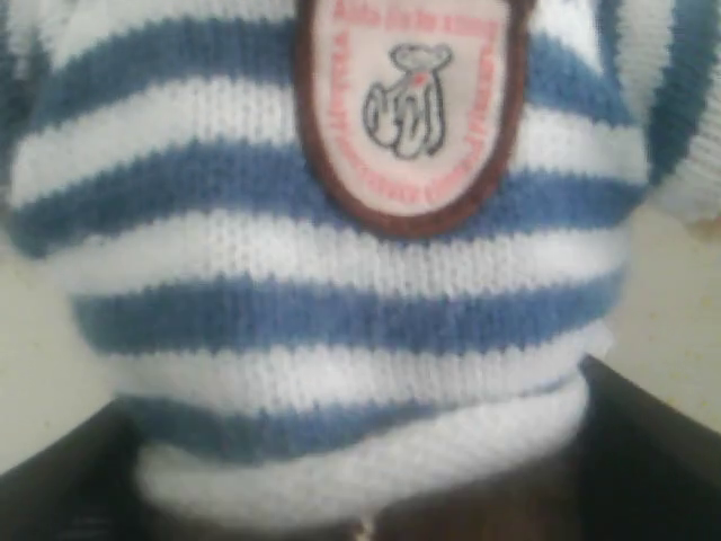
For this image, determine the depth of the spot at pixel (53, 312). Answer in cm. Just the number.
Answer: 17.8
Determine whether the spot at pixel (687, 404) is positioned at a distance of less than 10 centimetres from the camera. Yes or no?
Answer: no
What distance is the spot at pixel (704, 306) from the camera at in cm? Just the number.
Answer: 19.0
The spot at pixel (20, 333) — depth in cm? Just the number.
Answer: 17.8
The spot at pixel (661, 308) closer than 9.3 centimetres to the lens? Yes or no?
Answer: no
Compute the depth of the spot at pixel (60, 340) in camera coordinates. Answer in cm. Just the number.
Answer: 18.0
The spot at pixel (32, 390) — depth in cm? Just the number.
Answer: 18.2
